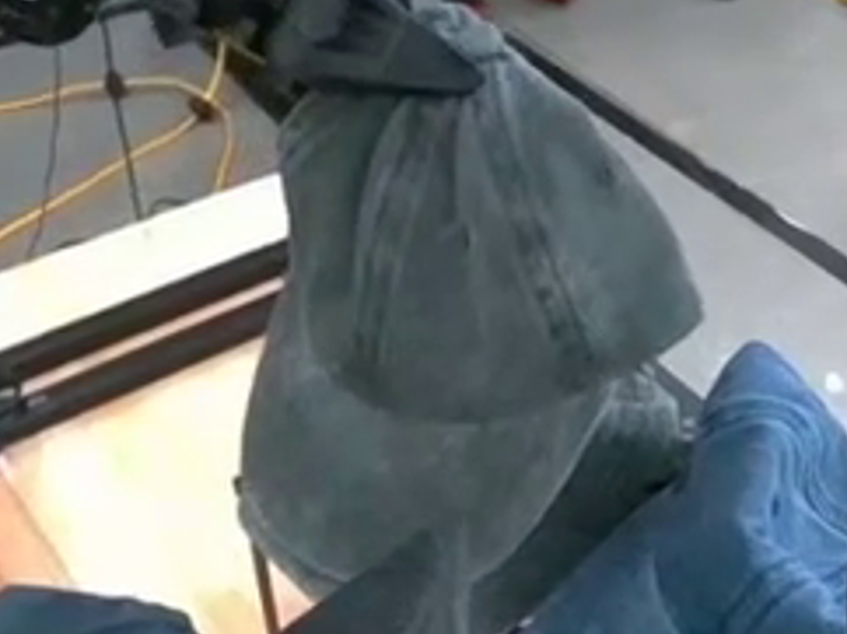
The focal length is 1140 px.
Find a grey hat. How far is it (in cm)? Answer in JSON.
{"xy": [488, 264], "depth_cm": 40.9}
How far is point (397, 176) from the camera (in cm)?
41.8
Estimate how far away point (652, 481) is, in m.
0.503
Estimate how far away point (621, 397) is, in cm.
52.3
